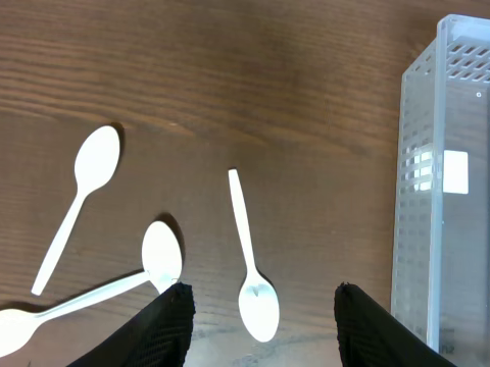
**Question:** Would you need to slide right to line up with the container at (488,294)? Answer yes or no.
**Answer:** Yes.

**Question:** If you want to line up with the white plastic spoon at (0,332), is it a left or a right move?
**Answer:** Left, no doubt.

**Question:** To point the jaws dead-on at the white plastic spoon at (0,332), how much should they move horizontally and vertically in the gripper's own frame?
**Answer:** Move the gripper 23.4cm left and 17.8cm down.

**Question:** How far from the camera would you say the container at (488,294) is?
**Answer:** 33.9cm or so.

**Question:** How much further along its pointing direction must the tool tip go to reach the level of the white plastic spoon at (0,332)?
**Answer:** Roughly 13.5cm ahead of the tips.

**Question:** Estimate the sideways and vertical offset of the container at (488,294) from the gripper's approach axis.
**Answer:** Move the gripper 23.6cm right and 17.9cm down.

